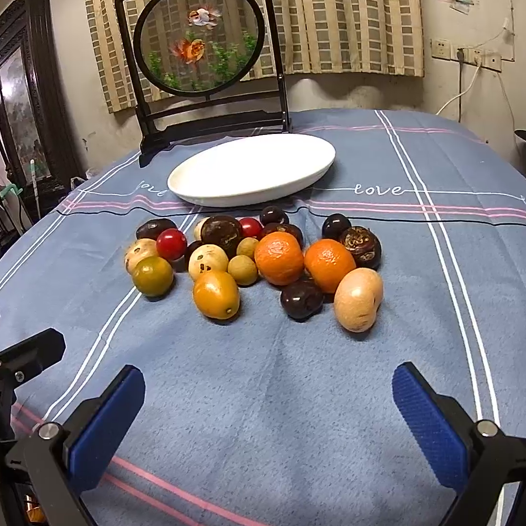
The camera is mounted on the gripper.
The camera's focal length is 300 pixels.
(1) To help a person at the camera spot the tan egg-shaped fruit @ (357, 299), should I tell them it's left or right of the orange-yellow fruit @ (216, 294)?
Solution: right
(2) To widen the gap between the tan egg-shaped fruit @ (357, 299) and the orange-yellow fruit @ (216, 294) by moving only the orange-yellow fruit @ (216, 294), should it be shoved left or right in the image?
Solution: left
